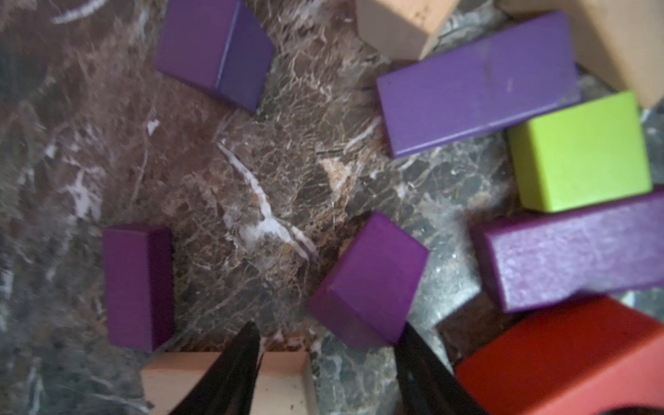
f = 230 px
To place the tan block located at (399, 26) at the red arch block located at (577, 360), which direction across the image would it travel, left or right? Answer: right
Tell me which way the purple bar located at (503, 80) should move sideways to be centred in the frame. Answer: left
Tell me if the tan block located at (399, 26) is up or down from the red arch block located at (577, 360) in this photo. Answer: up
